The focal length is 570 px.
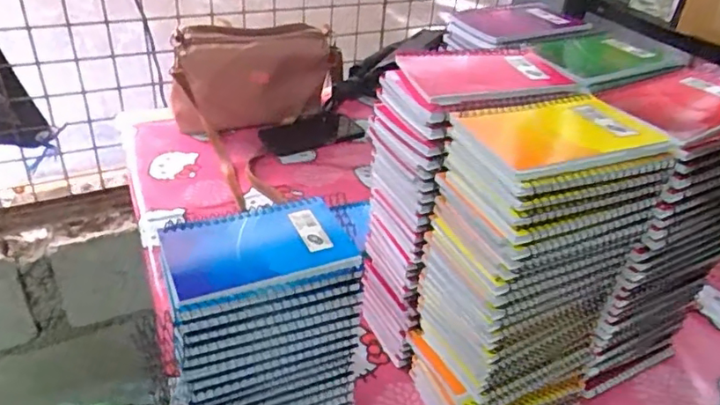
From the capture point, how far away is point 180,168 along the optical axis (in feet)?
2.782

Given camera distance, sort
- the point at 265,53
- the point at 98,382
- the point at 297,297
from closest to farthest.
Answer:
1. the point at 297,297
2. the point at 265,53
3. the point at 98,382

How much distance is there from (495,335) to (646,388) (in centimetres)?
25.0

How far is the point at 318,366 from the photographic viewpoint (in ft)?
1.499

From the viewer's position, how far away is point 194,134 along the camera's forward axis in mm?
915

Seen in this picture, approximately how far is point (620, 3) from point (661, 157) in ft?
2.872

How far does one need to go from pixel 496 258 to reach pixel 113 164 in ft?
2.736

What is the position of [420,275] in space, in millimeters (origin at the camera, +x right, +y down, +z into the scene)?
(52, 63, 493)

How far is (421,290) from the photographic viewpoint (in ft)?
1.620

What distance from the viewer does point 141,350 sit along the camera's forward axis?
43.80 inches

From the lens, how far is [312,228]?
0.443 metres

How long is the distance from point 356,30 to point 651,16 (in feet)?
1.832

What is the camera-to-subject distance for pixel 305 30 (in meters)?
0.933

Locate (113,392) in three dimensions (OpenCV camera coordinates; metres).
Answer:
(-0.456, 0.351, 1.057)

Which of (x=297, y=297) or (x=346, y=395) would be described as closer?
(x=297, y=297)

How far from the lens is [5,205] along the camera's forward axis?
99.4cm

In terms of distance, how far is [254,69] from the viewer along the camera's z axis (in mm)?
876

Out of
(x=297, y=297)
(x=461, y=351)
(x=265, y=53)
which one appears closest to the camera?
(x=297, y=297)

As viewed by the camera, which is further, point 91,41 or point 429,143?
point 91,41

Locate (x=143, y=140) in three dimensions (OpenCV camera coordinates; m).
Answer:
(-0.337, -0.096, 0.888)

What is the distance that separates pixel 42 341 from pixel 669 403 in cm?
103.7

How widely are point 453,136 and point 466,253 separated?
0.086 metres

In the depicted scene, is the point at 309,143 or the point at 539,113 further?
the point at 309,143
